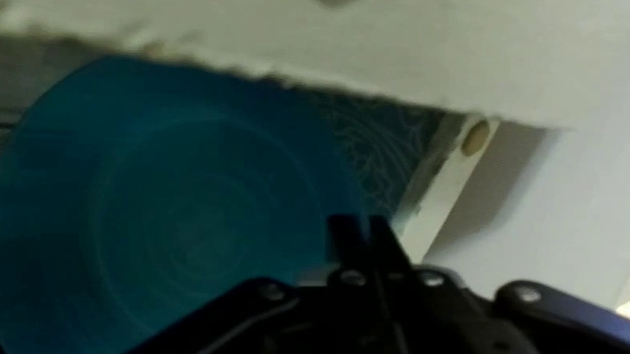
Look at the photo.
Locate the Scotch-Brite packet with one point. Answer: There isn't a Scotch-Brite packet in this view.
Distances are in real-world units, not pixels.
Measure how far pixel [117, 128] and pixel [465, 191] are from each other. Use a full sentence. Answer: Measured point to point, pixel [117, 128] and pixel [465, 191] are 16.3 cm apart.
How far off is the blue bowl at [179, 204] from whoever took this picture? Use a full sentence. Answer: The blue bowl at [179, 204] has a depth from the camera of 19.5 cm.
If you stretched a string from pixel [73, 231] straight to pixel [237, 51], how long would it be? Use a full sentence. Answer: The distance of pixel [73, 231] from pixel [237, 51] is about 13.8 cm.
